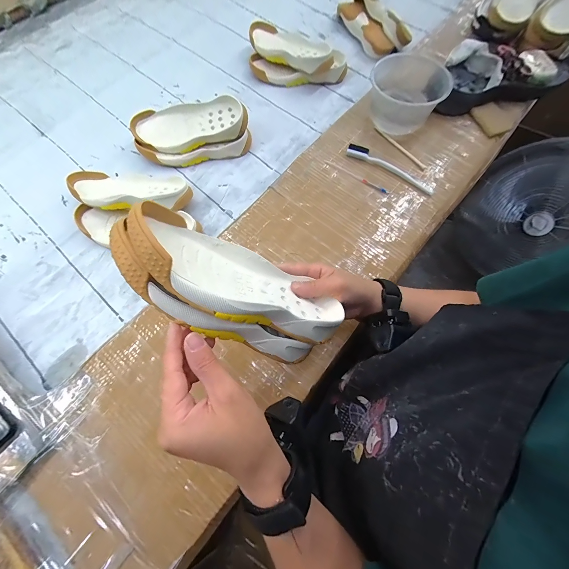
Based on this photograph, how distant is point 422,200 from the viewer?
0.478 m

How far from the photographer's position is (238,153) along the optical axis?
0.550 metres

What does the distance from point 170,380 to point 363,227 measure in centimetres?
38.0

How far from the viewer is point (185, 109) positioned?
1.761 feet

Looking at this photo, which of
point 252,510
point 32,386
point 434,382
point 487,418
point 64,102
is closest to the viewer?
point 487,418

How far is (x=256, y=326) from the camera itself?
242 mm

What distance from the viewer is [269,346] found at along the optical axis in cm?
26.1

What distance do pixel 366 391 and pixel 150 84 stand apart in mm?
774

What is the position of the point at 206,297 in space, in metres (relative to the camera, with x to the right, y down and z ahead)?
(-0.058, 0.009, 0.204)

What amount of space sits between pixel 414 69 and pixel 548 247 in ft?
3.297

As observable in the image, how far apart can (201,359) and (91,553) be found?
31.7 cm

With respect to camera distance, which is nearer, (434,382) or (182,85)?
(434,382)

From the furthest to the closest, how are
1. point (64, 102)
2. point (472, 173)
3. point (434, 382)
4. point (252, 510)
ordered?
point (64, 102)
point (472, 173)
point (434, 382)
point (252, 510)

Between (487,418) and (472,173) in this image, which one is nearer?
(487,418)

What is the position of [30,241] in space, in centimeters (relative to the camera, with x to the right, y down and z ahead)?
(-45.7, -7.8, 49.6)

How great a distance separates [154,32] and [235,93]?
0.316 m

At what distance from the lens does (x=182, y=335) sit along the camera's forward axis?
0.212 meters

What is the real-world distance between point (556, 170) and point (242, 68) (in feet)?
3.259

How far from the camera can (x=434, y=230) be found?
47.4cm

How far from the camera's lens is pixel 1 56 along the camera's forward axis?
66.3 centimetres

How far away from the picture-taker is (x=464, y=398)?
0.660 feet

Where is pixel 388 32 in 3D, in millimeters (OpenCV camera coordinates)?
(242, -586, 640)

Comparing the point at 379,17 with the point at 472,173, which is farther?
the point at 379,17
